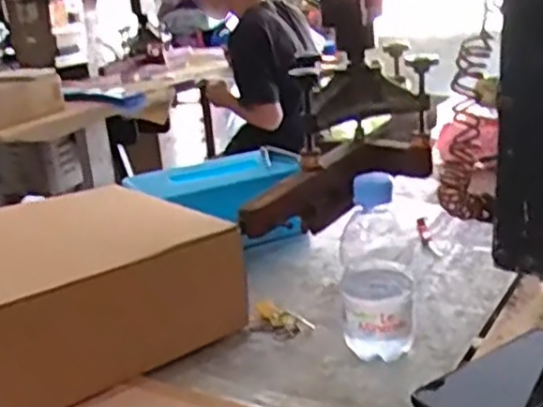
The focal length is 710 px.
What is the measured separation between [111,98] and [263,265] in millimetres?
1583

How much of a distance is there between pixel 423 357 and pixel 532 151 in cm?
23.1

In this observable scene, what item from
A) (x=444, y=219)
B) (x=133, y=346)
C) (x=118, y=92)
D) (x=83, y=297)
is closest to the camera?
(x=83, y=297)

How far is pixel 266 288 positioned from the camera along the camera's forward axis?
76.4 cm

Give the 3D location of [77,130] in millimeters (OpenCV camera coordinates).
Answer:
(-577, -216, 2107)

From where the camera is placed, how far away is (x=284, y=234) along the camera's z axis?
0.894 meters

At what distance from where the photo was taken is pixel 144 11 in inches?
86.92

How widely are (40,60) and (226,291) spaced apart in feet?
6.536

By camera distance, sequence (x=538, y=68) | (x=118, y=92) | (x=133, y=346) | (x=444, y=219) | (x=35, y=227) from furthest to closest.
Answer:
1. (x=118, y=92)
2. (x=444, y=219)
3. (x=35, y=227)
4. (x=133, y=346)
5. (x=538, y=68)

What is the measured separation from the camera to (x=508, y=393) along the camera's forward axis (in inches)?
25.23

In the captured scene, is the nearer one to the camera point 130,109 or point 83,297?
point 83,297

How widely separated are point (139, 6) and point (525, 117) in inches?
75.23

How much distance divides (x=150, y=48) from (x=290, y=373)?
1.877 m

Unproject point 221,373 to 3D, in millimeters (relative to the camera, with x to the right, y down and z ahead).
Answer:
(-43, 148, 616)

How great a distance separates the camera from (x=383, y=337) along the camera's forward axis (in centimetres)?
60.1

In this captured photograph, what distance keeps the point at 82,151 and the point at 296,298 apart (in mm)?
1688

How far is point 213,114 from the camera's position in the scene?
262.3cm

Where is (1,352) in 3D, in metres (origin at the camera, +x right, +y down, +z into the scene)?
(-0.213, 0.117, 0.560)

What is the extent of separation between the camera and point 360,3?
76.0cm

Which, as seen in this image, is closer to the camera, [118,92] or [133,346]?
[133,346]

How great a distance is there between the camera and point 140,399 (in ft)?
1.871

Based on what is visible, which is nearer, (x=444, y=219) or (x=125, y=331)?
(x=125, y=331)

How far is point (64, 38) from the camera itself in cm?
230.8
